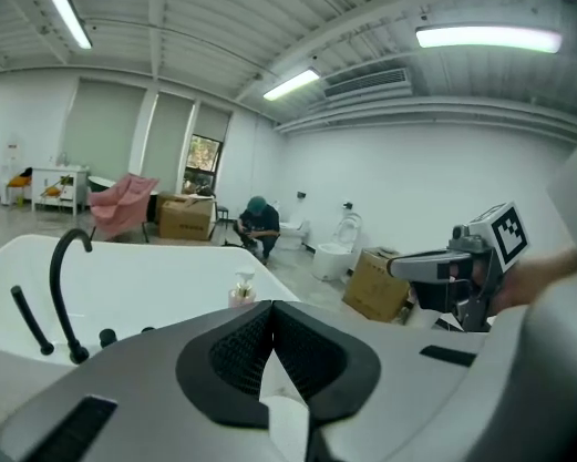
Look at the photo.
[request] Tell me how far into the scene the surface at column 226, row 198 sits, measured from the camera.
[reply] 373 cm
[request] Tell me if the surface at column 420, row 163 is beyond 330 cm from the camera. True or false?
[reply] false
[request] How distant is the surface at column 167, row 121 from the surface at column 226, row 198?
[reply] 216 cm
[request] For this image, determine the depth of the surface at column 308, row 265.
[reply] 270 cm
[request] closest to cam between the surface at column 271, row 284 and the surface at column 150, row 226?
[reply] the surface at column 271, row 284
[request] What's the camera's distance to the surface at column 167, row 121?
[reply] 248 cm
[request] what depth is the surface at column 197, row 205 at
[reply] 223 cm
